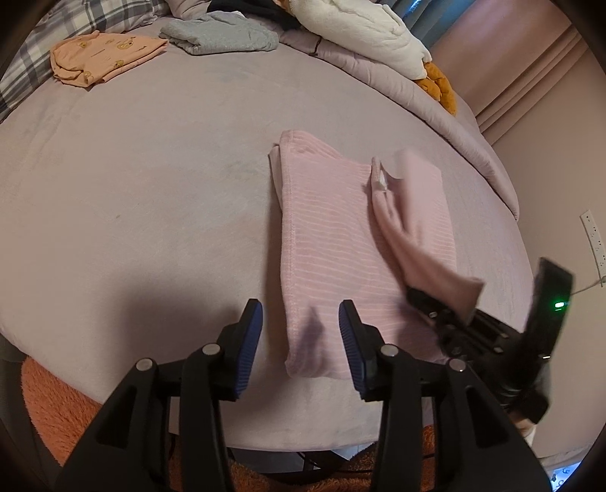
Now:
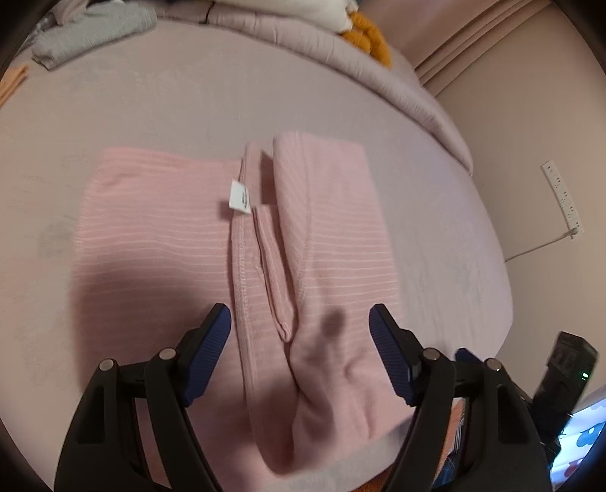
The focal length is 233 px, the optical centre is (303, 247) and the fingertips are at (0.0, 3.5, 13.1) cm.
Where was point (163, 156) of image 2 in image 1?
[328, 148]
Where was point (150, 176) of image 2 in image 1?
[320, 156]
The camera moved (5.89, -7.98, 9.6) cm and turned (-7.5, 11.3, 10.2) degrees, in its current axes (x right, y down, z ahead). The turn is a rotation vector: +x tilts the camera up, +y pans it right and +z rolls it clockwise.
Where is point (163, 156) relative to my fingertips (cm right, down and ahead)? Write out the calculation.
Same point in image 1: (328, 148)
Lens distortion: too large to triangulate
Estimated depth ≈ 13.7 cm
Right of the camera ≈ -10.1 cm
Down from the camera ≈ -6.6 cm
Offset = (right, down, depth) - fingertips = (-10.1, -6.6, 13.7) - (0.0, 3.5, 13.1) = (-10.1, -10.1, 0.6) cm
Between the fingers? no
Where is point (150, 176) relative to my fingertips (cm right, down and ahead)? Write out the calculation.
Same point in image 1: (320, 156)
Lens distortion: too large to triangulate
Estimated depth ≈ 12.8 cm
Right of the camera ≈ -10.4 cm
Down from the camera ≈ -4.8 cm
Offset = (right, down, depth) - fingertips = (-10.4, -4.8, 12.8) - (0.0, 3.5, 13.1) = (-10.4, -8.3, -0.3) cm
Between the fingers? no
